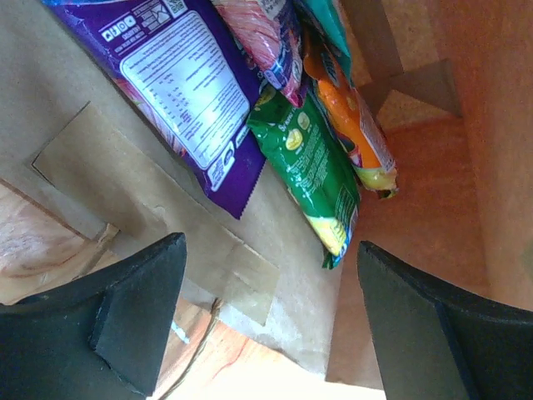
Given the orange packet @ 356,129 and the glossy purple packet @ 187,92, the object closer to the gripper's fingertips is the glossy purple packet.
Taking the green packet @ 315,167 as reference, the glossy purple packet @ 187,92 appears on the left side in the photo.
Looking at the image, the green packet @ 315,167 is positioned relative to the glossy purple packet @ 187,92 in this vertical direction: down.
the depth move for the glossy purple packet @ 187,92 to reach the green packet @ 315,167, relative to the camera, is farther
